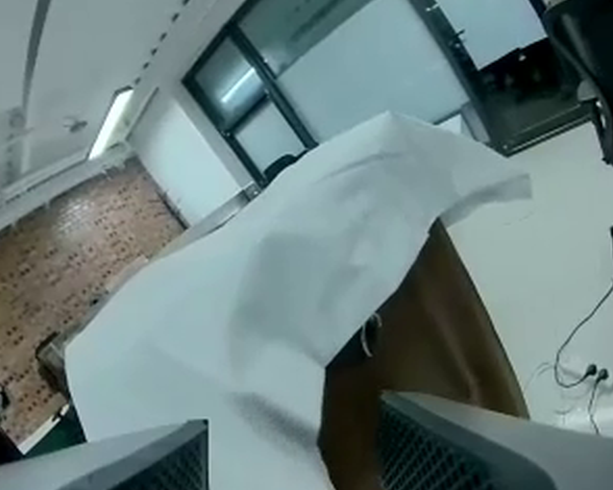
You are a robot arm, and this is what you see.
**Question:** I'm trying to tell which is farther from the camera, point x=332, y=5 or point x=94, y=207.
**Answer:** Point x=94, y=207

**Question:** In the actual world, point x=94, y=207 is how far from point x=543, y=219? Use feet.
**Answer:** 15.4ft

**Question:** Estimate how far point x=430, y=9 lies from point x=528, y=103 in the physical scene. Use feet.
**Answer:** 3.8ft

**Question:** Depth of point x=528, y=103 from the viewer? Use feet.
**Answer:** 7.6ft

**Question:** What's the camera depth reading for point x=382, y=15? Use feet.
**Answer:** 7.9ft

